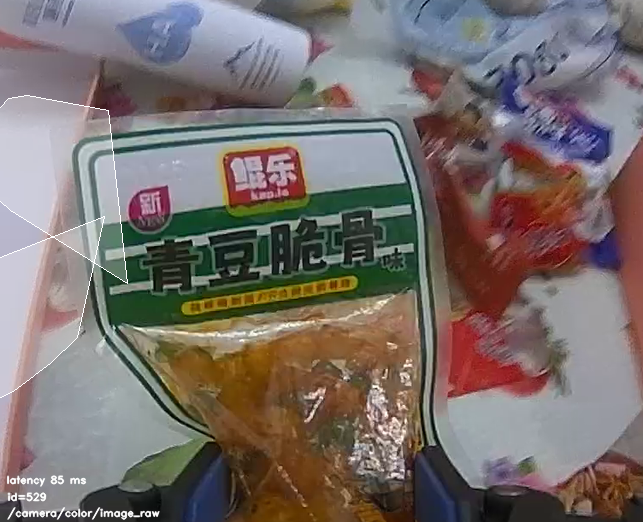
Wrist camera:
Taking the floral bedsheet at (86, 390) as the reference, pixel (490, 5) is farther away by 342 millimeters.
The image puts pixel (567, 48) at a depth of 519 millimeters.
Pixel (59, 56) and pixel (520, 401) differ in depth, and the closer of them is pixel (520, 401).
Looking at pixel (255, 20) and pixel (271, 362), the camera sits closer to pixel (271, 362).
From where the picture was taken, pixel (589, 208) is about 417 millimeters away.
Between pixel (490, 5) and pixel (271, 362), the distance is 579 millimeters.
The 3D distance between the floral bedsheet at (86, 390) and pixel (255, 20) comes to 253 millimeters.
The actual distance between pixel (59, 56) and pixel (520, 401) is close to 376 millimeters.
